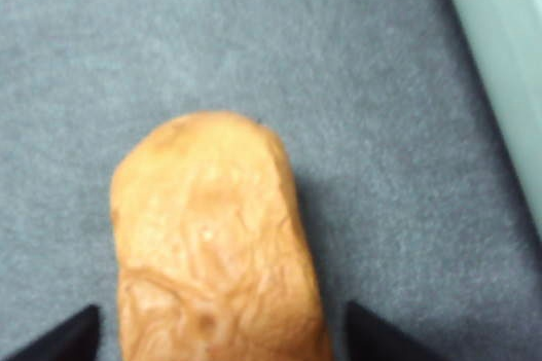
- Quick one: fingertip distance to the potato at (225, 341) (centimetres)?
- About 3 centimetres.
